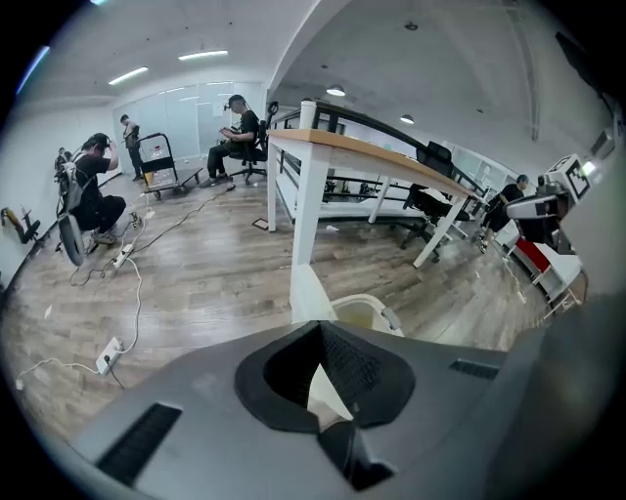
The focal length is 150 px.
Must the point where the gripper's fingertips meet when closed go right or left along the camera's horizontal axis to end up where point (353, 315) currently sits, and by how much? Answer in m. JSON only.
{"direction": "right", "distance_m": 0.113}

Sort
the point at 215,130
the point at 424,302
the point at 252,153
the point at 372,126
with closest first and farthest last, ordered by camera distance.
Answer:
1. the point at 424,302
2. the point at 372,126
3. the point at 252,153
4. the point at 215,130

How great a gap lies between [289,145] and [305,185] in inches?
7.48

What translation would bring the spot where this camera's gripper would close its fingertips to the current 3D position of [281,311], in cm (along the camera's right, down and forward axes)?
(-19.1, 27.4, 62.9)

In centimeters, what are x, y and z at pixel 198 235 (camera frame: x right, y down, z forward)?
(-97.5, -11.2, 103.6)

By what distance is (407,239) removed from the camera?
4.501ft

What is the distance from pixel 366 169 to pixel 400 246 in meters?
1.285

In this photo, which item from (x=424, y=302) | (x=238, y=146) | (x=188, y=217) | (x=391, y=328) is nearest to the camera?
(x=391, y=328)

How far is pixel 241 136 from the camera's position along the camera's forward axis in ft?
4.897

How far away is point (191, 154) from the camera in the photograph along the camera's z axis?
3.394 meters

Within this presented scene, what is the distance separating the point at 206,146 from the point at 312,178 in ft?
18.423

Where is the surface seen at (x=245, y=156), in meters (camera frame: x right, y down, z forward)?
(-0.963, -1.282, 1.736)

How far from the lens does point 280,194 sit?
182.4 cm

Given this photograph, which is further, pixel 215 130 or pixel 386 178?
pixel 215 130

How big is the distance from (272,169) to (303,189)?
71.7 centimetres

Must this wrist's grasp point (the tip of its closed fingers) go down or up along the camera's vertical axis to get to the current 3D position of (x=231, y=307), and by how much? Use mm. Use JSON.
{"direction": "down", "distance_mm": 255}

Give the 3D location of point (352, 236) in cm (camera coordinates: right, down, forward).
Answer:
(34.8, -11.9, 137.4)

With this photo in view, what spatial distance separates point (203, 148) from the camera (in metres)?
3.494

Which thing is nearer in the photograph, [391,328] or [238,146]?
[391,328]

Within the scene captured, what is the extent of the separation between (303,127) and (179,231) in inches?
51.18

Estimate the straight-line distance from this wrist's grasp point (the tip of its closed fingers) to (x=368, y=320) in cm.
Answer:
40.3

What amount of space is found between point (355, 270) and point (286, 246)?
0.550 metres

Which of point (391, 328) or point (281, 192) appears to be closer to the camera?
point (391, 328)

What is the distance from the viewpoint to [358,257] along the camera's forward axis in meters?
1.164

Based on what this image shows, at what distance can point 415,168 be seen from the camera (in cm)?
38.0

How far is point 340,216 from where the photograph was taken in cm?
150.4

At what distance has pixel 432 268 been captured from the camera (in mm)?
1228
